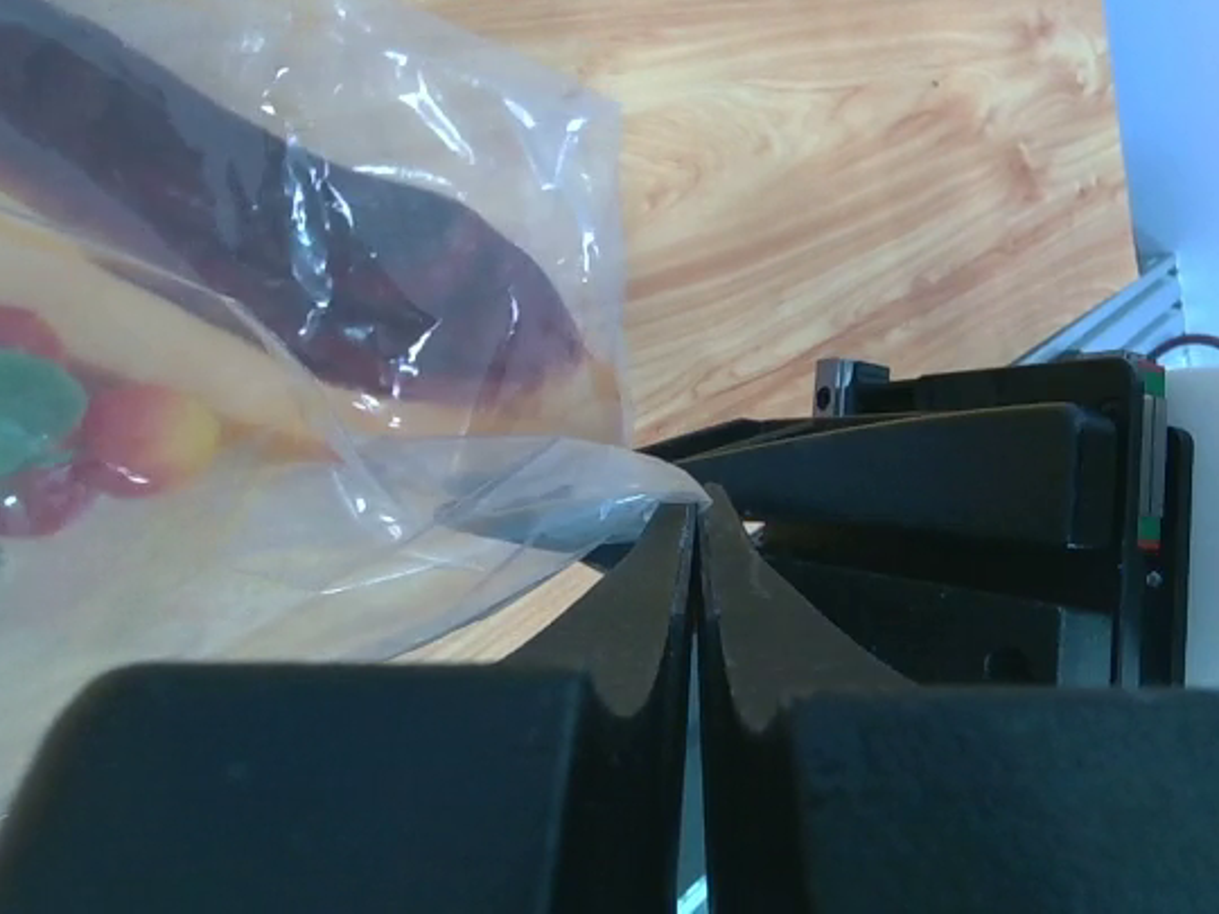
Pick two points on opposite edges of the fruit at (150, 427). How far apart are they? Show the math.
Physical span: about 3.0 cm
Edges: (150, 387), (150, 493)
Span in the image = 493 - 387 = 106 px
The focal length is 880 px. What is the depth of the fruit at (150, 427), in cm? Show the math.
Distance from the camera = focal length * physical span / span in the image = 880 * 3.0 / 106 = 24.9 cm
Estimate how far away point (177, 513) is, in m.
0.25
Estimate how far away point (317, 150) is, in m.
0.28
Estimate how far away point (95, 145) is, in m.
0.24
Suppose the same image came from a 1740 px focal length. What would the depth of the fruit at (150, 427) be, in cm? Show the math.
Distance from the camera = focal length * physical span / span in the image = 1740 * 3.0 / 106 = 49.2 cm
